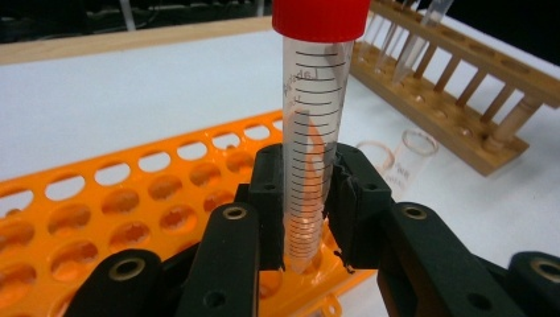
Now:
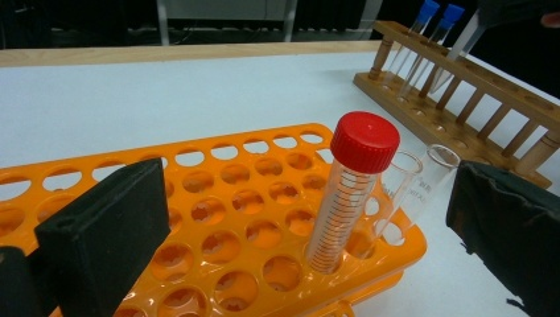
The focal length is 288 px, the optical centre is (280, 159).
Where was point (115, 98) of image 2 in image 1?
[72, 97]
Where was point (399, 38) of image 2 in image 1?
[372, 7]
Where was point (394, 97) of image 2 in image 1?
[371, 69]
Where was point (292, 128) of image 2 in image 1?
[263, 116]
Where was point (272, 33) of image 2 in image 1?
[244, 6]
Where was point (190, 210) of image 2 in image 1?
[159, 220]
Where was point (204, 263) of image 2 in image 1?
hidden
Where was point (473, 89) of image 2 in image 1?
[449, 55]
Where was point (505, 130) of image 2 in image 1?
[482, 95]
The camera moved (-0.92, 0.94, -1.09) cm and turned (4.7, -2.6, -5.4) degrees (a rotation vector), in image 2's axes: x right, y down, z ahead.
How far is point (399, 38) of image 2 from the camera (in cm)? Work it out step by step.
In image 1: (372, 7)
Lens distortion: small
Corrected for the turn = (372, 7) rotated by (-4.7, 2.6, 5.4) degrees = (395, 43)
Disparity in y = 43 − 38 = 5 px, too small to triangulate
Depth by eye ≈ 32.6 cm
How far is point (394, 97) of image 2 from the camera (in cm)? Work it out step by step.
In image 1: (371, 69)
Lens distortion: small
Corrected for the turn = (371, 69) rotated by (-4.7, 2.6, 5.4) degrees = (390, 103)
Disparity in y = 103 − 97 = 6 px, too small to triangulate
Depth by eye ≈ 36.4 cm
